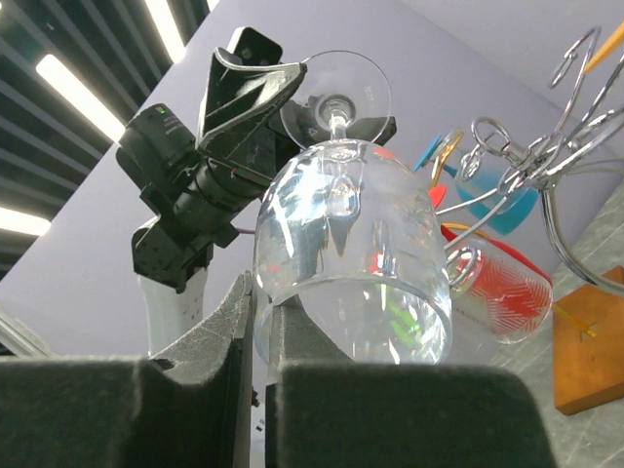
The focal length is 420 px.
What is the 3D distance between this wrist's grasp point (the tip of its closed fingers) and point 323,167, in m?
0.046

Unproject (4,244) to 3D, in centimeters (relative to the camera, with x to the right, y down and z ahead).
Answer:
(-225.9, 7.5, 293.8)

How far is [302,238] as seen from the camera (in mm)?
129

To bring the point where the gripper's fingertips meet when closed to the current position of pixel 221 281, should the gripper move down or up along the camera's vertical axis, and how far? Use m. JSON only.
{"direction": "down", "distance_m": 0.078}

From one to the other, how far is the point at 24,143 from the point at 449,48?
9.408ft

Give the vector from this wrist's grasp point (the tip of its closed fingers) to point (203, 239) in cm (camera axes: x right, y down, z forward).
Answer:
(-8.8, -1.3, 24.8)

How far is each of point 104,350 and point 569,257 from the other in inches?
32.25

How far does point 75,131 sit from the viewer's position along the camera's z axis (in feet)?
9.715

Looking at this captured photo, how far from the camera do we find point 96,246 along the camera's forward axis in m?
0.836

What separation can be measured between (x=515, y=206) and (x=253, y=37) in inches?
17.46

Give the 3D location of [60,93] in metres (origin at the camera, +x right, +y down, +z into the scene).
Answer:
(-1.489, -0.835, 2.392)

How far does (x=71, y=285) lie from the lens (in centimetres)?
83.1

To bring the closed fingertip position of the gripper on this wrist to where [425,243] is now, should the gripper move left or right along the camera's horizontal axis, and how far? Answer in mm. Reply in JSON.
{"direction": "right", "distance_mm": 51}

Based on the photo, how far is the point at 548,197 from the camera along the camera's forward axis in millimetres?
304

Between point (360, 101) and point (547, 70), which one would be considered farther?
point (547, 70)

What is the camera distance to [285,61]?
0.866 m

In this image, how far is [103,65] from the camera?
2733 mm

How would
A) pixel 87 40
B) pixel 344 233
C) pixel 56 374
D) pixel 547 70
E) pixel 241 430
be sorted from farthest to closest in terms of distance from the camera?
pixel 87 40 > pixel 547 70 > pixel 344 233 > pixel 241 430 > pixel 56 374

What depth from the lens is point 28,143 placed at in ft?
8.964

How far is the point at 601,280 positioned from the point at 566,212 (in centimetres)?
64.5

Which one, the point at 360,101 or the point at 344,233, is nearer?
the point at 344,233

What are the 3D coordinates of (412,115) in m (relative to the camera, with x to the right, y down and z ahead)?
(0.204, -0.241, 0.875)

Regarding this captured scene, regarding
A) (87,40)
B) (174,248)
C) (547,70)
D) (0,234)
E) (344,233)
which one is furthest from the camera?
(0,234)

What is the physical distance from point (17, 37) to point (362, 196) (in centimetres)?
280.2

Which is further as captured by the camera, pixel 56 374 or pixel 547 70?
pixel 547 70

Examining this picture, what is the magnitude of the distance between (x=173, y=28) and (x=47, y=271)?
2.640m

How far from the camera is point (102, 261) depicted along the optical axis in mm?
835
